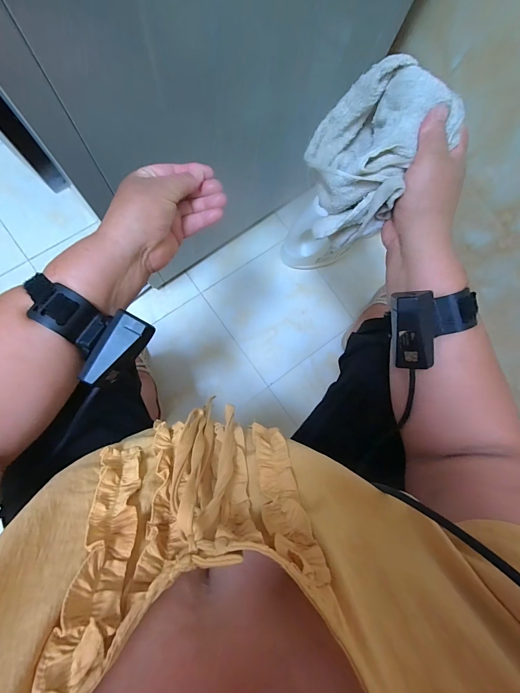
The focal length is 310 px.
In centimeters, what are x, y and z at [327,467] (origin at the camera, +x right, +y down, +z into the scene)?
(5.4, 9.7, 25.0)

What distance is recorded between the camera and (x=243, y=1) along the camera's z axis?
1.968 ft

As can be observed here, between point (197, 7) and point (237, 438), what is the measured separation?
0.779 m

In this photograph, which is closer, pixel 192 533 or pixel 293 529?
pixel 192 533

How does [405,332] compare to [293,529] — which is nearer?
[293,529]

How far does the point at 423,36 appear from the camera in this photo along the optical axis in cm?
54.3

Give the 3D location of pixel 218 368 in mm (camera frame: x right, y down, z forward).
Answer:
(-111, 58, 823)

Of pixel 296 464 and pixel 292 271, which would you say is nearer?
pixel 296 464

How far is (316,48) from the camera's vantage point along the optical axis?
2.223 feet

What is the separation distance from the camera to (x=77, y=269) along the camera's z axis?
263 millimetres

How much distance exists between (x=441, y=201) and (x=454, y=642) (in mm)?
313

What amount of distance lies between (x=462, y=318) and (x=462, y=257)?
0.564 metres

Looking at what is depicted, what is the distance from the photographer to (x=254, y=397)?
31.97 inches

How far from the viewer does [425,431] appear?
12.16 inches

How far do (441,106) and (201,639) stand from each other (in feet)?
1.435

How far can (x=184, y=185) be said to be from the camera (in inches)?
12.17

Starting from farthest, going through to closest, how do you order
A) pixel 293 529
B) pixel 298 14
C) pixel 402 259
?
pixel 298 14
pixel 402 259
pixel 293 529

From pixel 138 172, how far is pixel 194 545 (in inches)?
12.83

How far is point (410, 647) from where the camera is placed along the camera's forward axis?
141 mm

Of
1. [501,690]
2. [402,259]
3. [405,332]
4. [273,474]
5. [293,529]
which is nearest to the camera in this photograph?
[501,690]

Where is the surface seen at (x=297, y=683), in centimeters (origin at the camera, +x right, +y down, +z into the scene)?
(1.7, 15.3, 14.1)

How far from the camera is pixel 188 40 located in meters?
0.601

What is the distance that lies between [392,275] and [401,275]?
0.012 m
